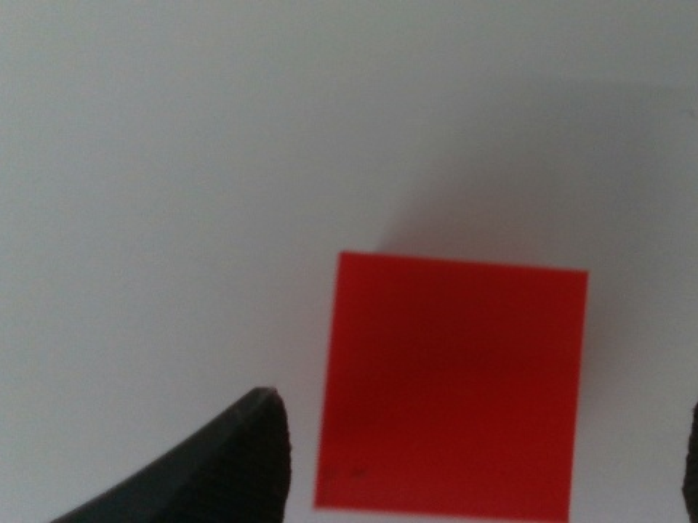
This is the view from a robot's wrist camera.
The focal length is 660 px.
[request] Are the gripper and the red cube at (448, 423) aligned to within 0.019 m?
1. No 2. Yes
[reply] 2
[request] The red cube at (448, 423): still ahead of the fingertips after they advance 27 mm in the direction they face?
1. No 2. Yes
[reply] 1
